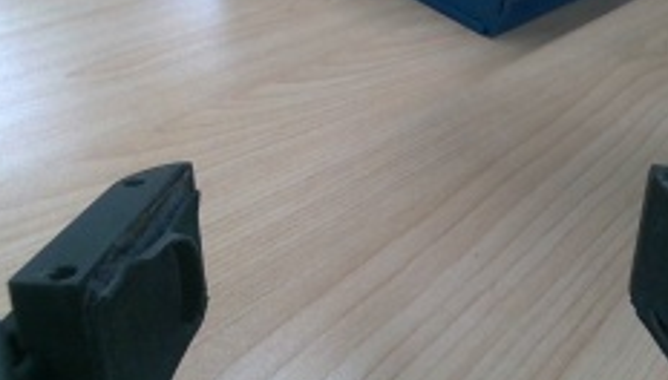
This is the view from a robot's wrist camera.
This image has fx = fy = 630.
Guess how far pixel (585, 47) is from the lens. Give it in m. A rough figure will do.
0.36
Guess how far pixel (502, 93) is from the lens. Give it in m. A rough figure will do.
0.31
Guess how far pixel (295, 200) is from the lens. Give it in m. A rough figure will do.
0.24
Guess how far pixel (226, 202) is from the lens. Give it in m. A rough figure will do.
0.23
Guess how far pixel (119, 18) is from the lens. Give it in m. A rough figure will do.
0.32
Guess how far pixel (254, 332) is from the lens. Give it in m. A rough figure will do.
0.19
